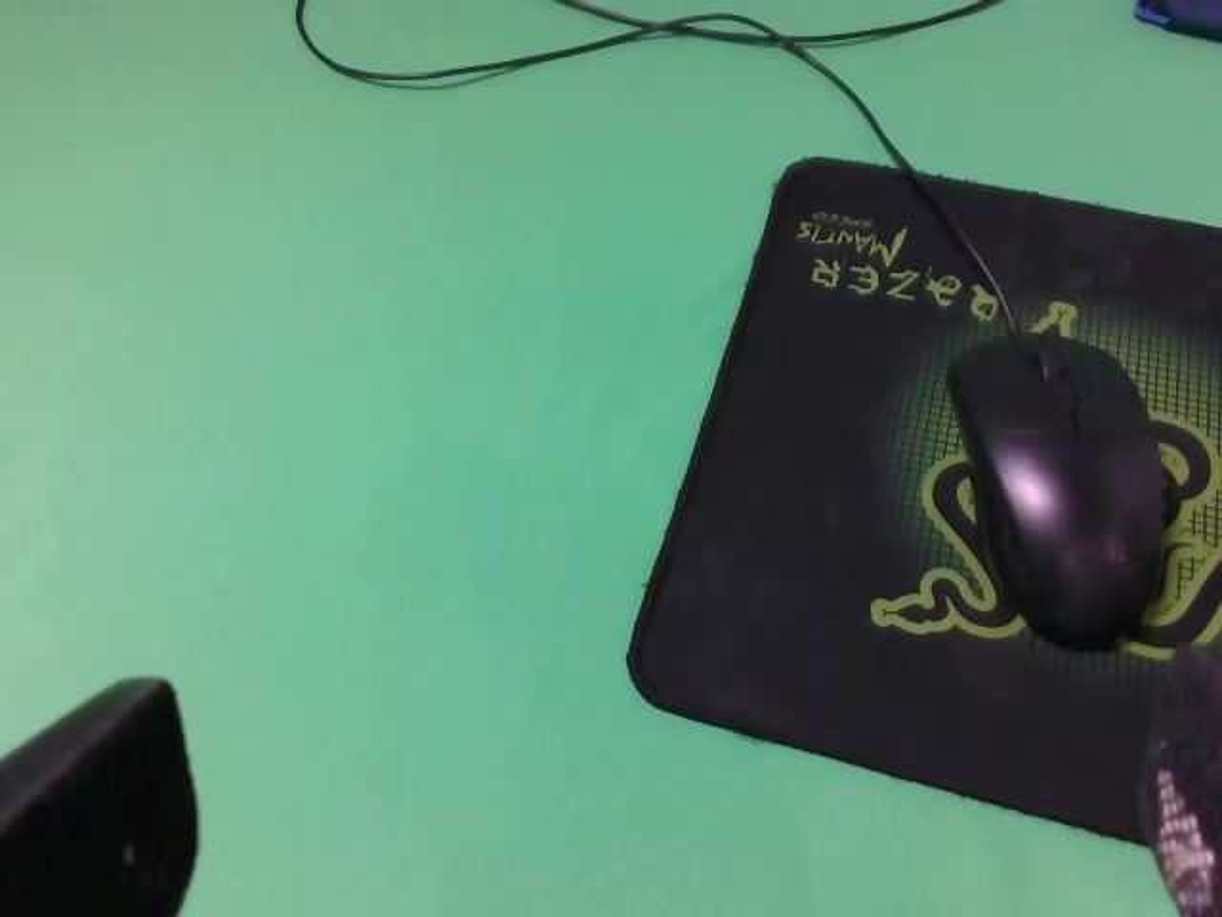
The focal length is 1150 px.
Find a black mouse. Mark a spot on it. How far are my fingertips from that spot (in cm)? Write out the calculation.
Where the fingertips would meet: at (652, 747), depth ≈ 12.4 cm
Black mouse: at (1054, 419), depth ≈ 37.3 cm
Forward = object depth - fingertip depth = 37.3 - 12.4 = 24.9 cm
Right of the fingertips ≈ 13.5 cm
Down from the fingertips ≈ -4.5 cm
Straight-line distance = √(forward² + right² + down²) = √(24.9² + 13.5² + (-4.5)²) = 28.7 cm
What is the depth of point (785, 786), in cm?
35.0
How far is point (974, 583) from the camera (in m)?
0.380
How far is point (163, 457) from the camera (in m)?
0.420
